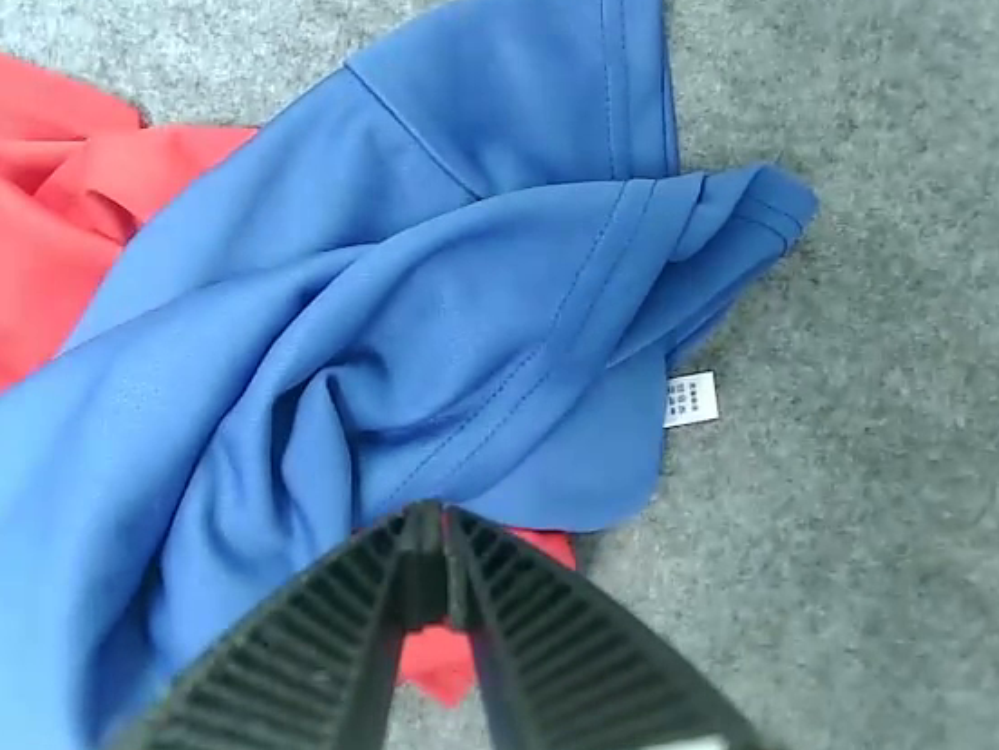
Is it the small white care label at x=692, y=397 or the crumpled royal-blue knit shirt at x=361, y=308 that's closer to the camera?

crumpled royal-blue knit shirt

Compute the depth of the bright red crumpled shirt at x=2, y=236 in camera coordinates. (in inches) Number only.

8.7

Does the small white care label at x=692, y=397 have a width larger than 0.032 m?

Nope.

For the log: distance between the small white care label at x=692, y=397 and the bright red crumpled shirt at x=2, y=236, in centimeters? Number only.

19.5

